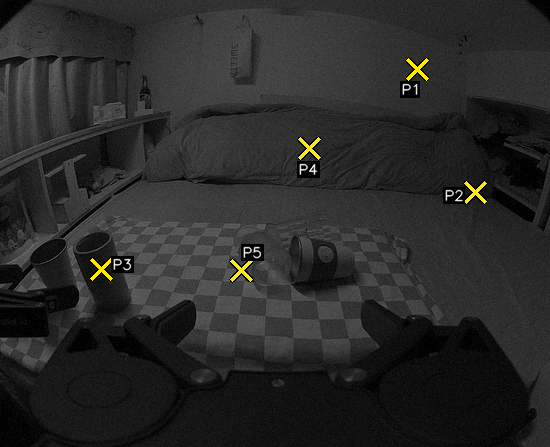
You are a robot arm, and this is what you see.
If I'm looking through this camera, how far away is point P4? approximately 111.9 centimeters
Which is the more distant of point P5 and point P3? point P5
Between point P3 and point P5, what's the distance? approximately 24.5 centimeters
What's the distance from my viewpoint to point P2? approximately 107.3 centimeters
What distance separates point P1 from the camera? approximately 116.8 centimeters
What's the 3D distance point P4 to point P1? approximately 96.4 centimeters
